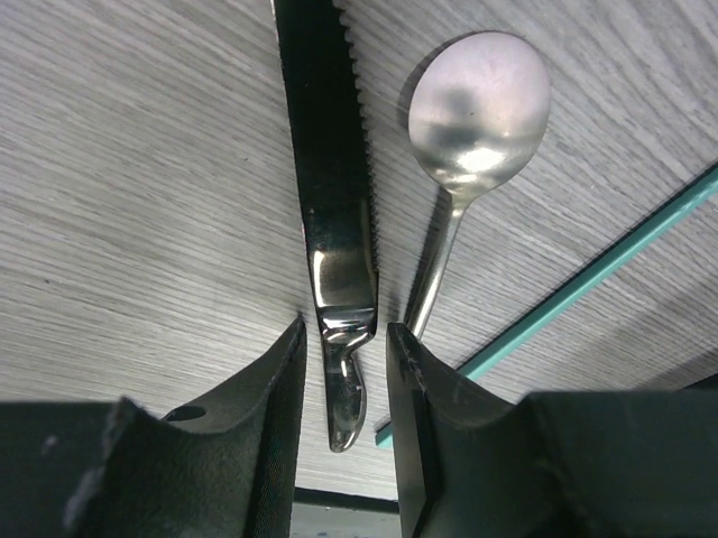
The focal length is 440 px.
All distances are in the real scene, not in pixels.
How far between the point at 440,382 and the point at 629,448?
0.059 metres

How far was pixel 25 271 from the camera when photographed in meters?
0.122

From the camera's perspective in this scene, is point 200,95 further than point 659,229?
No

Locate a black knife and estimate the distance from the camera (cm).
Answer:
(331, 202), 10.5 cm

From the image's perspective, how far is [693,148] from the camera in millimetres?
106

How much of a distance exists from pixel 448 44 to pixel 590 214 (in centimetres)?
6.5

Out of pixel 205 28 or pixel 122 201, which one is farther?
pixel 122 201

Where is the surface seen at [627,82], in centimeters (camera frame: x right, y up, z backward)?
(5.7, 4.0, -9.3)

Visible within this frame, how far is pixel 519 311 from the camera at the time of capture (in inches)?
5.98

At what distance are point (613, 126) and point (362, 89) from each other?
0.059m

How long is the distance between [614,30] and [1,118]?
12.4 centimetres

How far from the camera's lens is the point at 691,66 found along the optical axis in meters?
0.091

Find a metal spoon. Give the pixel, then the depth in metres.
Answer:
(477, 91), 0.092 metres

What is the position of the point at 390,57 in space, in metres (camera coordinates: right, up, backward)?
(0.006, 0.042, -0.086)

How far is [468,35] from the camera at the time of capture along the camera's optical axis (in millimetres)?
84

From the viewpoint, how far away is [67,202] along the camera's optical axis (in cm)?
10.6

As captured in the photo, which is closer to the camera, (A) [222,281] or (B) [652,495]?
(B) [652,495]

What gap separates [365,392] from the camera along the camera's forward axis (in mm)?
169

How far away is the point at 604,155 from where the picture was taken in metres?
0.106
